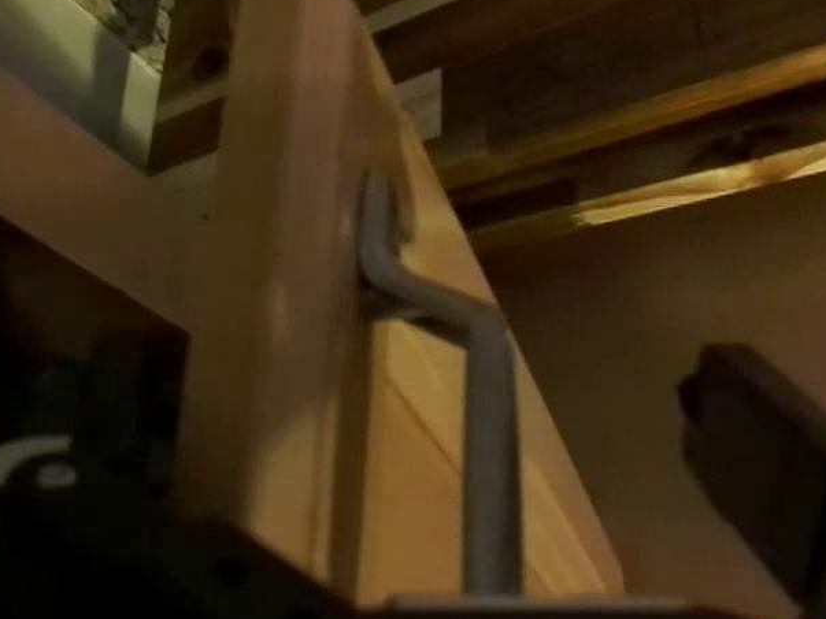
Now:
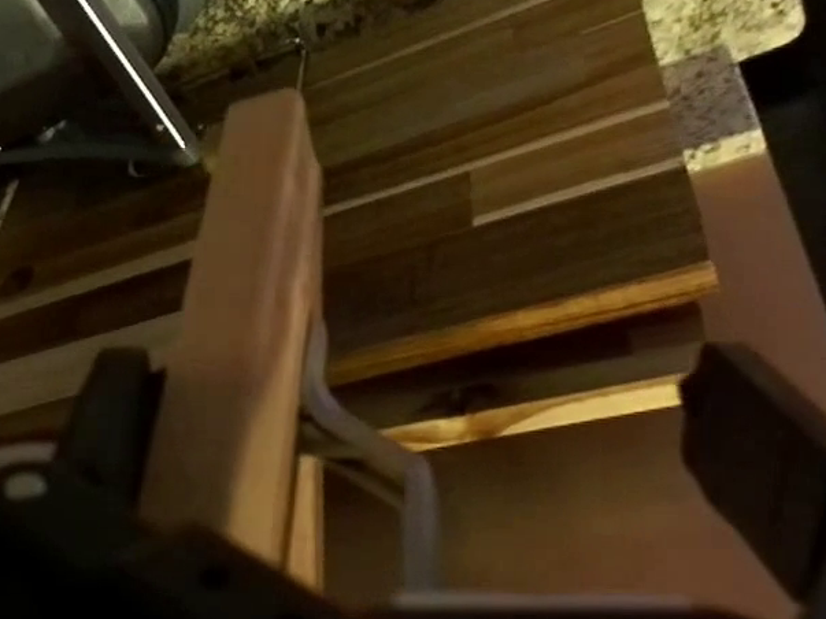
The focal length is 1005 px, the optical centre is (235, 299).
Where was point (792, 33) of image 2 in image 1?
out of view
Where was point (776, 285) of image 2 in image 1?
out of view
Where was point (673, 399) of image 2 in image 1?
out of view
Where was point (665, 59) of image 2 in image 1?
out of view
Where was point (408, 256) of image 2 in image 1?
out of view
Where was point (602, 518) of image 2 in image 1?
out of view
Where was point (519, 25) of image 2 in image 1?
out of view
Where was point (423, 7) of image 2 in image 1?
out of view
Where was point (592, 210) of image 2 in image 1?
out of view
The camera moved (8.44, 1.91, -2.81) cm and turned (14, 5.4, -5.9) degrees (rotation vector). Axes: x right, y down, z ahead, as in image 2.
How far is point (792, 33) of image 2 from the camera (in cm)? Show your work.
In image 1: out of view, so can't triangulate
Depth by eye: about 71.7 cm
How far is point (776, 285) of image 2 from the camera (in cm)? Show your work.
In image 1: out of view, so can't triangulate
Depth by eye: about 61.4 cm
